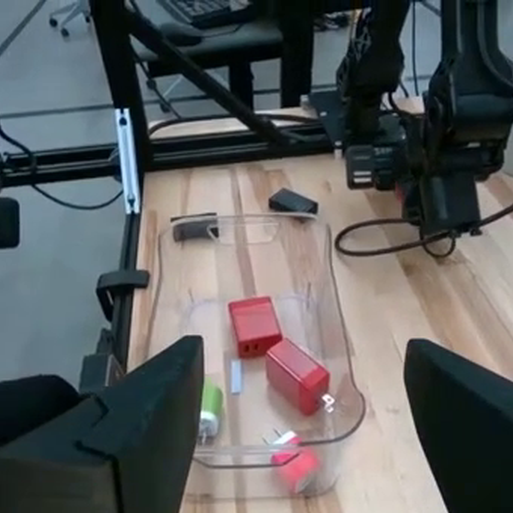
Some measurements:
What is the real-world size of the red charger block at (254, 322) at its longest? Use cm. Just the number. 6.0
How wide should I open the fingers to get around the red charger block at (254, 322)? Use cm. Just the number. 4.3
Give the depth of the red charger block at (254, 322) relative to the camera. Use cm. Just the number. 49.8
